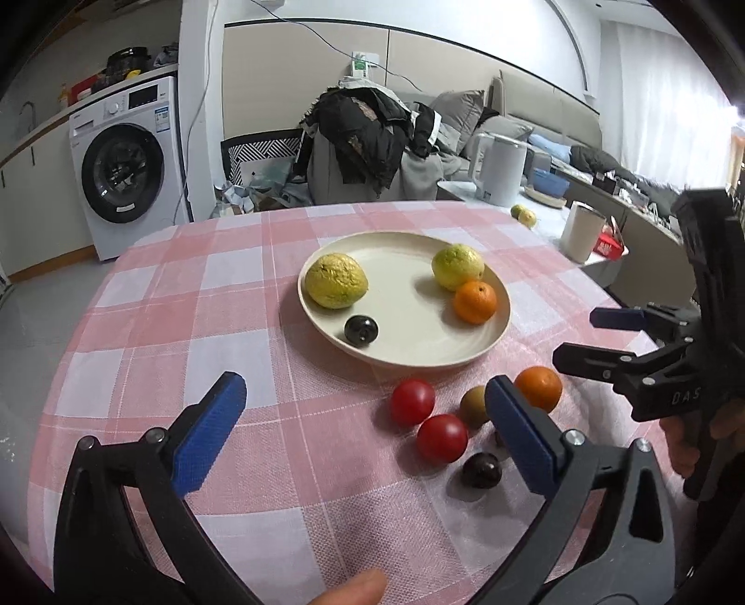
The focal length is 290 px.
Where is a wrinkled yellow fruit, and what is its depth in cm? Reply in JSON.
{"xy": [335, 280], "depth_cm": 27.3}
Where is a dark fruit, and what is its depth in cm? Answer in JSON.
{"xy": [361, 328], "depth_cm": 25.4}
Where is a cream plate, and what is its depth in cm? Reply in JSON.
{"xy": [423, 334], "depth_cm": 28.2}
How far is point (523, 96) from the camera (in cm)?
187.2
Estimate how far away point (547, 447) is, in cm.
6.2
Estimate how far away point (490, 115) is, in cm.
164.3
